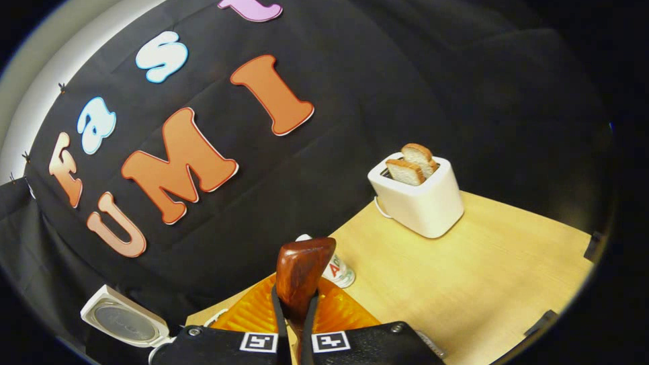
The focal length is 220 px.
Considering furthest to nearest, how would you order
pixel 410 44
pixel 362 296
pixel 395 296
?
pixel 410 44 → pixel 362 296 → pixel 395 296

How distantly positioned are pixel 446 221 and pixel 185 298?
1102mm

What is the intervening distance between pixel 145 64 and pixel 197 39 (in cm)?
22.3

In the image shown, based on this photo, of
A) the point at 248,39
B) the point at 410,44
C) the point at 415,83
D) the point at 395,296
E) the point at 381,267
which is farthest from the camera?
the point at 415,83

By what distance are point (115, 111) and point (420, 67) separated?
3.841 ft

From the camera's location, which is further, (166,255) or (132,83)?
(166,255)

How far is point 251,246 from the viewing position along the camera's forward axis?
0.726 metres

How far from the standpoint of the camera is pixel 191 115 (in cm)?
55.7

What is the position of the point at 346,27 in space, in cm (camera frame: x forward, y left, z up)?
(60.8, -11.3, 65.7)

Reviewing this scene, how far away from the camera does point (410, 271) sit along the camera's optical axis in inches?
15.64

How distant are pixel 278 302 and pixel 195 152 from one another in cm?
65.1

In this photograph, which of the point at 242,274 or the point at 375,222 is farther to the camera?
the point at 242,274

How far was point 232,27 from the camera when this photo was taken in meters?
0.512

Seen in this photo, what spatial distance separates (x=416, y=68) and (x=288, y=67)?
49.2 cm

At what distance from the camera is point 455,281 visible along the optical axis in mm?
303

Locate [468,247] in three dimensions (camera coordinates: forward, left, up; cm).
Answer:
(34.5, -29.8, -14.6)

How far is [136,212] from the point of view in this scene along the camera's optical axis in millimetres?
566

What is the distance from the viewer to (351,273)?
0.462 m

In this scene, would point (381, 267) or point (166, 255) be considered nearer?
point (381, 267)

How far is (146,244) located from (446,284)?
0.983m

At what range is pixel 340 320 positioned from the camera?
0.085 meters

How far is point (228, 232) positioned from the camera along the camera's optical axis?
0.688 metres

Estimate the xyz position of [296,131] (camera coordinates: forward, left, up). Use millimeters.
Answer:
(668, 87, 186)
